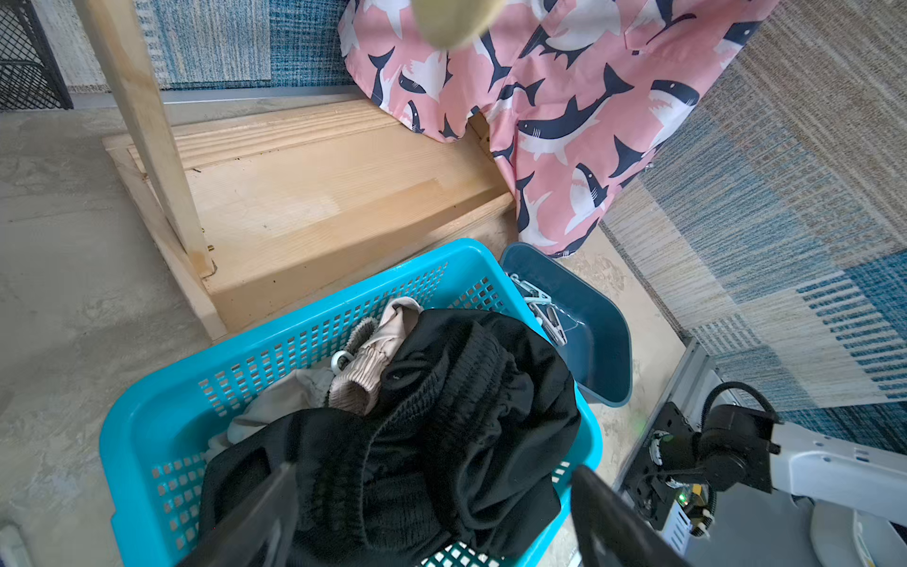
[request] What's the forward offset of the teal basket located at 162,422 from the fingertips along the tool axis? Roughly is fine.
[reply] 0.08 m ahead.
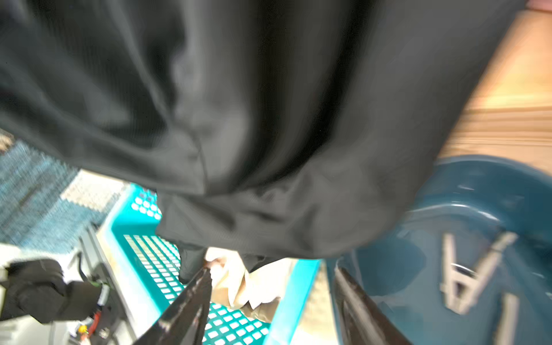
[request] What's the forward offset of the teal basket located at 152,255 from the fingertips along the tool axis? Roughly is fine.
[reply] 0.14 m ahead.
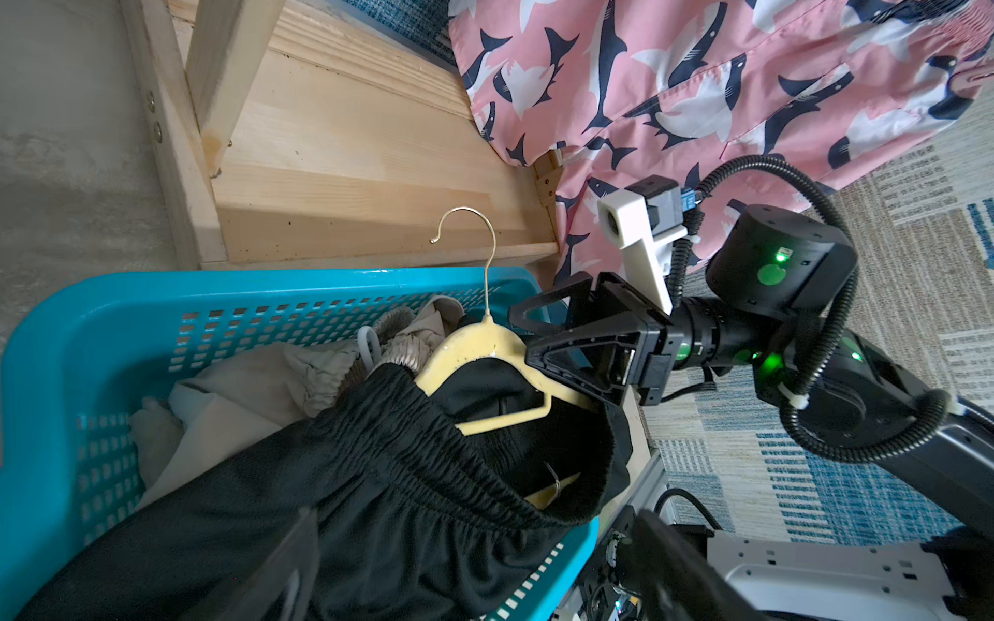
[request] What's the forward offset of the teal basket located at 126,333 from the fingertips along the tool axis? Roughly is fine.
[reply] 0.06 m ahead.
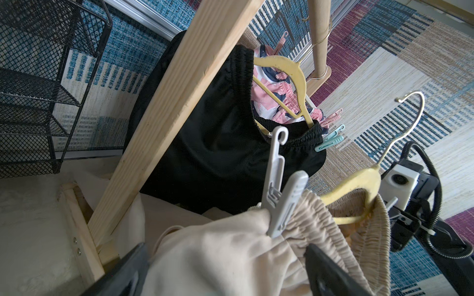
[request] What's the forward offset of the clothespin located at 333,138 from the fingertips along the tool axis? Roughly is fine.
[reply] 0.26 m ahead.
